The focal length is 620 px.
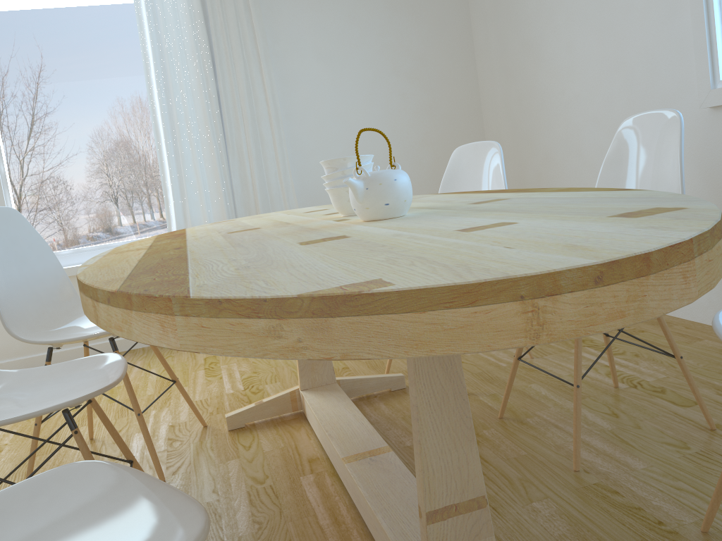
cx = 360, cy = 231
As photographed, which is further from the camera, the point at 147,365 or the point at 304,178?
the point at 304,178

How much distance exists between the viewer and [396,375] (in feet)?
7.85

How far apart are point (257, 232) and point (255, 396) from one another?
1.19 m

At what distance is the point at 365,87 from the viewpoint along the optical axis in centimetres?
401

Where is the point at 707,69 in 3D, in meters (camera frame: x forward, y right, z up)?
(2.37, 1.32, 0.62)

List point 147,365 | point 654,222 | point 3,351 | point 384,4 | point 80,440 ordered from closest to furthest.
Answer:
point 654,222, point 80,440, point 147,365, point 3,351, point 384,4

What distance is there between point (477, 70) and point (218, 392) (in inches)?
108

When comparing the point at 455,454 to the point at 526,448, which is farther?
the point at 526,448

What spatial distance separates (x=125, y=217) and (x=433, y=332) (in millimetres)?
3495

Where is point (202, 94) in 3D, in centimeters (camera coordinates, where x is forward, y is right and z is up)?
(363, -92, 79)

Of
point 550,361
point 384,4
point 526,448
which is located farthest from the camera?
point 384,4

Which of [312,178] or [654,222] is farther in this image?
[312,178]

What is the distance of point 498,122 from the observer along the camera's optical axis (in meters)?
4.05

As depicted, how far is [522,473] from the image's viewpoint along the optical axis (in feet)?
5.37

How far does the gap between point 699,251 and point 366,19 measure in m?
3.62

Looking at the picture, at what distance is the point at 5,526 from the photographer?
2.61 ft

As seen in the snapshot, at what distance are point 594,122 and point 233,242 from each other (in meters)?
2.35

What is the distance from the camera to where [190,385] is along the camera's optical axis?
9.26ft

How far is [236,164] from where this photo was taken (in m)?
3.74

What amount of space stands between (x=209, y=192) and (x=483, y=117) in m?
1.90

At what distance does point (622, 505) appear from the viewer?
1434 millimetres

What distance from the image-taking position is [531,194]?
1.56 meters

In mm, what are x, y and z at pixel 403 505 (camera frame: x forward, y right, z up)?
(1388, 95, -610)
